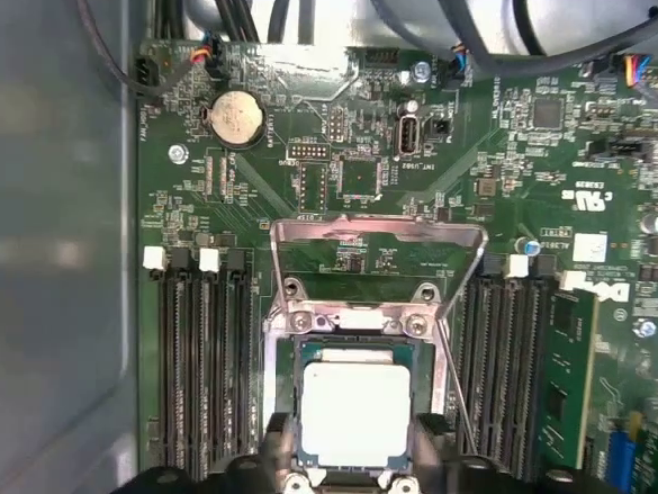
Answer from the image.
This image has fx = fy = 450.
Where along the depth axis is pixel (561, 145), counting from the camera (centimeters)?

about 18.3 centimeters

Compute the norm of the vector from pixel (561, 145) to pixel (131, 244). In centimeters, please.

about 18.0 centimeters

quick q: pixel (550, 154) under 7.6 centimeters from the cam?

nope

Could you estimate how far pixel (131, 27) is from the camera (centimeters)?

about 17.3 centimeters

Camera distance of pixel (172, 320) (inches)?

about 7.1 inches

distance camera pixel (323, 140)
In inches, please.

about 7.1 inches

